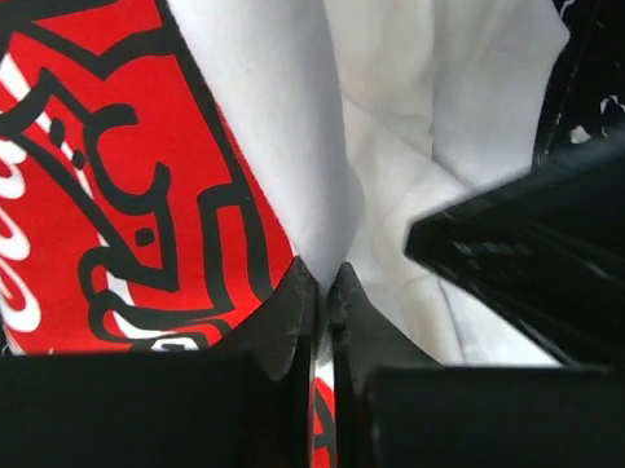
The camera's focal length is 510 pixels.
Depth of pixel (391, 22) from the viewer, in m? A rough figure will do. Approx. 0.17 m.
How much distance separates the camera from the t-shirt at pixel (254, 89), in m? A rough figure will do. Approx. 0.14 m.
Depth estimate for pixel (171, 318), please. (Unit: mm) Approx. 245 mm.
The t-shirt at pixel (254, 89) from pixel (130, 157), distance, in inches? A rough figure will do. Approx. 4 in.
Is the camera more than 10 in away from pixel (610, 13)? Nope.
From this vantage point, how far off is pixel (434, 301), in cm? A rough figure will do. Approx. 22 cm.
